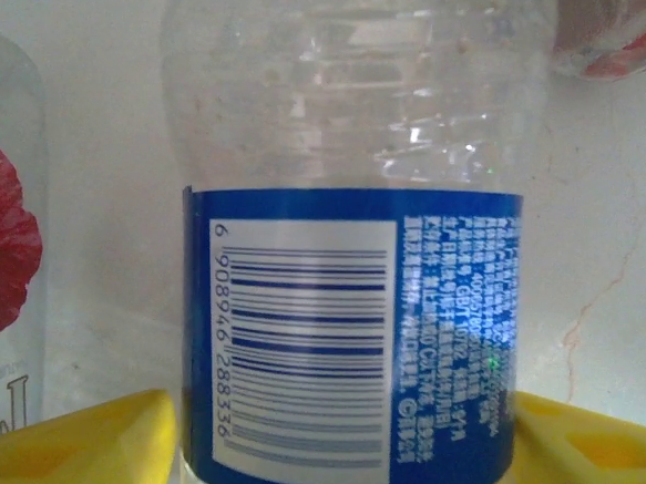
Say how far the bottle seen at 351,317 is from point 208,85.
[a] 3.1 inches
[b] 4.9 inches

[a]

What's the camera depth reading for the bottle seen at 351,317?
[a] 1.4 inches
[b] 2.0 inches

[b]

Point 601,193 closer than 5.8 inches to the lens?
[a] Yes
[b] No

[a]

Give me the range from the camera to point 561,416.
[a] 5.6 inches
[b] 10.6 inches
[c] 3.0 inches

[c]

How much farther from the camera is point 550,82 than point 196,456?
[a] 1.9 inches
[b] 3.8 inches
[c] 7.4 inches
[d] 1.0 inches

[a]

